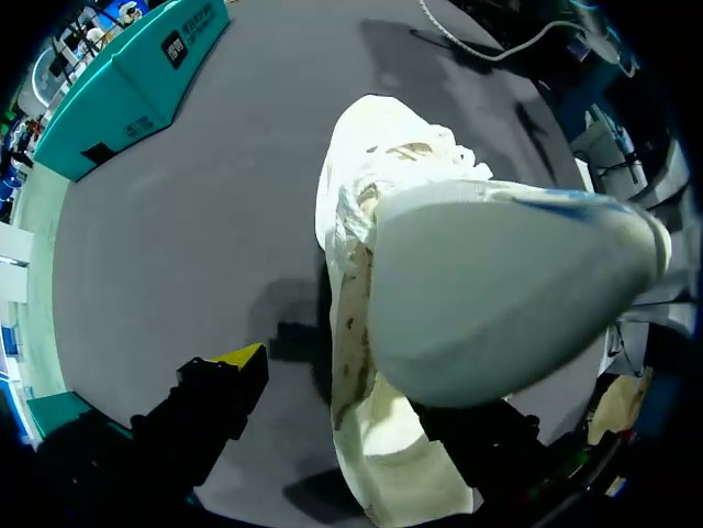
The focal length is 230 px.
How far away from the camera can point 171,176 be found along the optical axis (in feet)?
0.611

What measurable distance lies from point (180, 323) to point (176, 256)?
0.202 ft

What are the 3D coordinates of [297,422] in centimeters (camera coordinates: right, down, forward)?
(-3.9, 13.2, 15.7)

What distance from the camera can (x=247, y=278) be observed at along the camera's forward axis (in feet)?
0.570

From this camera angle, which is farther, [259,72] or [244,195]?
[259,72]

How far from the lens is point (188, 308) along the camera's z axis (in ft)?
0.553

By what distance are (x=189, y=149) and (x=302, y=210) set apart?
16.0 centimetres

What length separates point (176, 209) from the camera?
7.13 inches

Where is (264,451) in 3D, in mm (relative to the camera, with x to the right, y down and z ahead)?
(-73, 171, 151)

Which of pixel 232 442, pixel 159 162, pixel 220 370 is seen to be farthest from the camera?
pixel 159 162

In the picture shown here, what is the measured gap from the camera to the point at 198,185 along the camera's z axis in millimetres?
185

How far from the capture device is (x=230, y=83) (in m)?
0.207

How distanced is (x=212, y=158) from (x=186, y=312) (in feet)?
0.491

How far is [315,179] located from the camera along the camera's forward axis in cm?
18.6

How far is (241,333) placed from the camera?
167 millimetres

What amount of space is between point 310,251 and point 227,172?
0.113m

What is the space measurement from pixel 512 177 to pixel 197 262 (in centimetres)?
32.6

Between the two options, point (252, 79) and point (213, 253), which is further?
point (252, 79)

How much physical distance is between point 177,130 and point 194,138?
4.4 centimetres

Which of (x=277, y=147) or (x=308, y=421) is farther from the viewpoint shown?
(x=277, y=147)

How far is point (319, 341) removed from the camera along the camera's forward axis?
0.168m

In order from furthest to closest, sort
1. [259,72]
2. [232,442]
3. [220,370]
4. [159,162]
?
[259,72] > [159,162] > [232,442] > [220,370]

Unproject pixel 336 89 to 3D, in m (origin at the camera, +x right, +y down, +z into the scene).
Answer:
(-0.008, -0.190, 0.203)
